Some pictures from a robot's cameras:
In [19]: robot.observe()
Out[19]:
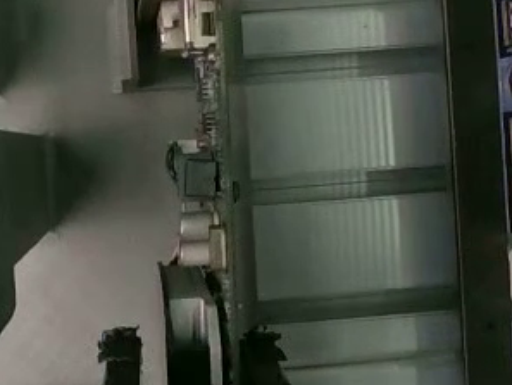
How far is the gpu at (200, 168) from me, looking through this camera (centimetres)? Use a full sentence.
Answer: The z-distance from the camera to the gpu at (200, 168) is 14.9 centimeters.
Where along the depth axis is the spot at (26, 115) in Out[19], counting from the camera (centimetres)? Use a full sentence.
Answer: The camera is separated from the spot at (26, 115) in Out[19] by 20.4 centimeters.
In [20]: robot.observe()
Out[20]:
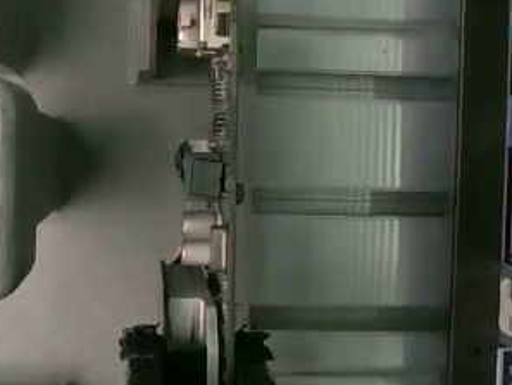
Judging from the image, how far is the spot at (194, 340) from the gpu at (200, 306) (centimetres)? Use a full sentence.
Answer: Measured point to point, the spot at (194, 340) and the gpu at (200, 306) are 0.7 centimeters apart.
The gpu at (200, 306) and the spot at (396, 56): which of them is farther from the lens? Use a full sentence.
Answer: As for the gpu at (200, 306) and the spot at (396, 56), the farther away is the spot at (396, 56).
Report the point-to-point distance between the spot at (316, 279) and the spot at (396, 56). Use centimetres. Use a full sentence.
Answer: The direct distance between the spot at (316, 279) and the spot at (396, 56) works out to 7.9 centimeters.
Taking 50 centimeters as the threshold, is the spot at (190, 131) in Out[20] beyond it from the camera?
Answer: Nope.
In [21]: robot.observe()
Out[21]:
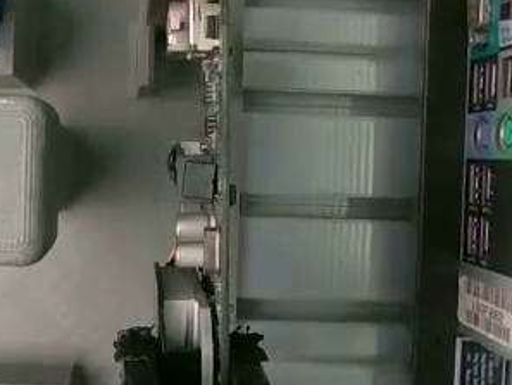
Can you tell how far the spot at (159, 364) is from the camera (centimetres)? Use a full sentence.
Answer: Relative to the camera, the spot at (159, 364) sits at a depth of 13.9 centimeters.
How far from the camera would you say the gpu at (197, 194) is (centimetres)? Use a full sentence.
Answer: The gpu at (197, 194) lies at roughly 15.8 centimeters from the camera.
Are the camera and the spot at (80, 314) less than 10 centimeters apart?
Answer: Nope.
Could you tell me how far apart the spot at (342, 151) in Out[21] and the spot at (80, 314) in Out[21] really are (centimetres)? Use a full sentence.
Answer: The spot at (80, 314) in Out[21] lies at a distance from the spot at (342, 151) in Out[21] of about 11.5 centimeters.
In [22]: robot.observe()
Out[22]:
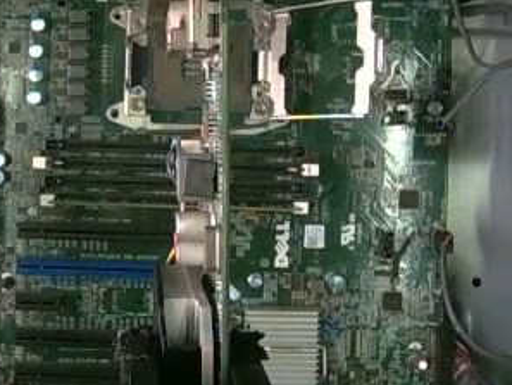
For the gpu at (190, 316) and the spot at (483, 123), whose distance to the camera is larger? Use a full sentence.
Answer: As for the gpu at (190, 316) and the spot at (483, 123), the farther away is the spot at (483, 123).
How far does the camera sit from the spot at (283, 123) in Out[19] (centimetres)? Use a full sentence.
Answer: Along the camera's viewing axis, the spot at (283, 123) in Out[19] is 22.4 centimeters out.
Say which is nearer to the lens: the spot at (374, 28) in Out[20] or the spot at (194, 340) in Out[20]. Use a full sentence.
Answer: The nearer to the camera, of the spot at (374, 28) in Out[20] and the spot at (194, 340) in Out[20], is the spot at (194, 340) in Out[20].
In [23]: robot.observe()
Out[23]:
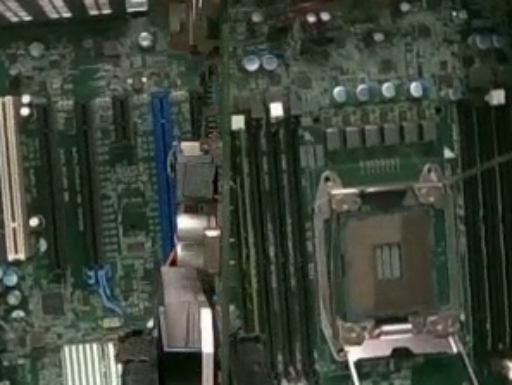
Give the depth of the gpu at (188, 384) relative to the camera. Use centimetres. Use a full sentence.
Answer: The gpu at (188, 384) is at a depth of 13.9 centimeters.
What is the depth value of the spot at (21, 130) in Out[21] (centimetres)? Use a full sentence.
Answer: The camera sees the spot at (21, 130) in Out[21] at a depth of 10.5 centimeters.
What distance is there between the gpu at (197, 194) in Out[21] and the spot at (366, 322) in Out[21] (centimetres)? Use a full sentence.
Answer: The real-world distance between the gpu at (197, 194) in Out[21] and the spot at (366, 322) in Out[21] is approximately 13.0 centimeters.
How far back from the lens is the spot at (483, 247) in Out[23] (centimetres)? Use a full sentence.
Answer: Measured from the camera, the spot at (483, 247) in Out[23] is 39.1 centimeters away.
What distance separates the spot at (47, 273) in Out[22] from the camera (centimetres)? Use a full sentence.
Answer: The spot at (47, 273) in Out[22] lies at roughly 36.9 centimeters from the camera.
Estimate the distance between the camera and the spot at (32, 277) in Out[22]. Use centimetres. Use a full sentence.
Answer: The depth of the spot at (32, 277) in Out[22] is 37.7 centimeters.
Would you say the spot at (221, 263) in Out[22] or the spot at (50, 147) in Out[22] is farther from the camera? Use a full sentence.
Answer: As for the spot at (221, 263) in Out[22] and the spot at (50, 147) in Out[22], the farther away is the spot at (50, 147) in Out[22].
